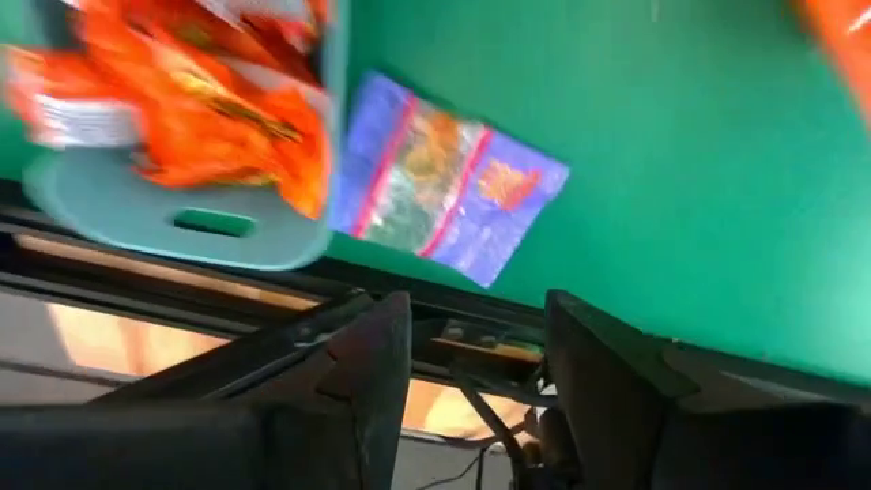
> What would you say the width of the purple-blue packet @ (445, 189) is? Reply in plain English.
Measured across, the purple-blue packet @ (445, 189) comes to 96 millimetres.
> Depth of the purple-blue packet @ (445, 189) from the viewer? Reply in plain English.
In camera coordinates, the purple-blue packet @ (445, 189) has a depth of 206 millimetres.
